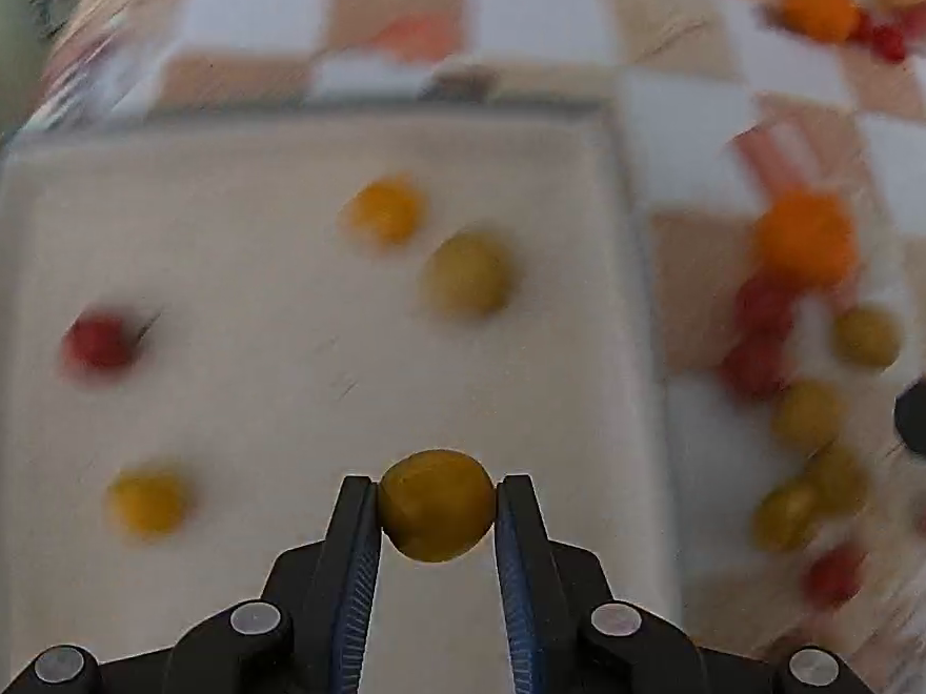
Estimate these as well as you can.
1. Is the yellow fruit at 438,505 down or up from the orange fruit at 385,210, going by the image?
down
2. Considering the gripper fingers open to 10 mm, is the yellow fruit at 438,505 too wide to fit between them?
yes
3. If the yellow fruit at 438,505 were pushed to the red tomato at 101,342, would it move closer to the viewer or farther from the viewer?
farther
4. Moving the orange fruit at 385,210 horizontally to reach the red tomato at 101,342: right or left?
left
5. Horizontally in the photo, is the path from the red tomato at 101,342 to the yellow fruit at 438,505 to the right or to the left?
right
